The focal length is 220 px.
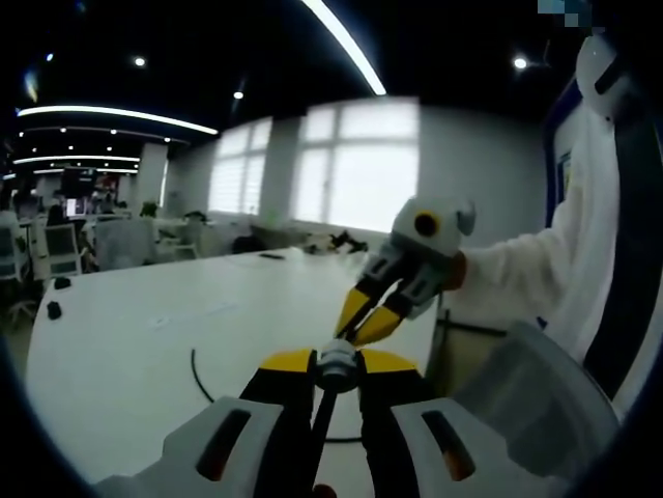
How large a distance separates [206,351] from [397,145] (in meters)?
2.555

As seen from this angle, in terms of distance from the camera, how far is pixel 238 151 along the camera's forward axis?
3349 millimetres

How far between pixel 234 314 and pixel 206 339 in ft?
0.503

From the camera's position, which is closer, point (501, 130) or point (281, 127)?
point (501, 130)

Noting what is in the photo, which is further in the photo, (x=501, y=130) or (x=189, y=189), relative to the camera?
(x=189, y=189)

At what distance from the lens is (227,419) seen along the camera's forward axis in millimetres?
46

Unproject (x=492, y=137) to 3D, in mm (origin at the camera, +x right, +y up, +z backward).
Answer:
(1740, 1244, -1704)

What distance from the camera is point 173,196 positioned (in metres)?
4.556

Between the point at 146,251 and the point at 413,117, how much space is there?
2835mm

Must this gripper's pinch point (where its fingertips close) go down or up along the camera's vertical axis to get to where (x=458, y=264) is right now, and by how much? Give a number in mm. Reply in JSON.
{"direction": "up", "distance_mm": 42}

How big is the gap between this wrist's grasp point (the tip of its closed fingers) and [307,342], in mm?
430

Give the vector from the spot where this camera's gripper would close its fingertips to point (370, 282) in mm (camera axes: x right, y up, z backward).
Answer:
(31, 27, -95)

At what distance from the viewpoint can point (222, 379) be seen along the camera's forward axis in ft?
1.043

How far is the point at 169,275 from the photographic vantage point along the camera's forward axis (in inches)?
29.44

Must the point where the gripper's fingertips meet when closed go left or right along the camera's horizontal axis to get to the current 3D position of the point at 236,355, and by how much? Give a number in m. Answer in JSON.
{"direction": "left", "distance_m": 0.214}

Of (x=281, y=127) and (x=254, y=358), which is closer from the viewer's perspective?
(x=254, y=358)

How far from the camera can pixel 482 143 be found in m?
1.780

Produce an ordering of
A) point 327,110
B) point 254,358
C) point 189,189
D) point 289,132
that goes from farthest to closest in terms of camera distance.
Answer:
point 189,189
point 289,132
point 327,110
point 254,358

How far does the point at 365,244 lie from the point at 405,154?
1171mm

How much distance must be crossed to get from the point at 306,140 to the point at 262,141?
34.27 inches

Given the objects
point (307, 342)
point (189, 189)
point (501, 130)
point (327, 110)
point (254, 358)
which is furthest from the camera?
point (189, 189)

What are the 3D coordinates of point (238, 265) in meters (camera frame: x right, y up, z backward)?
(-0.512, -0.077, -1.094)

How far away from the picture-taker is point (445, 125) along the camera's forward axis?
6.375 ft

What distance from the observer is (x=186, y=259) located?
2149 millimetres

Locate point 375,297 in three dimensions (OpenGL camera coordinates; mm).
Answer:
(39, -45, -205)

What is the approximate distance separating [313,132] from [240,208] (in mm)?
1724

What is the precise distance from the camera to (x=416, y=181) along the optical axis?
7.234 feet
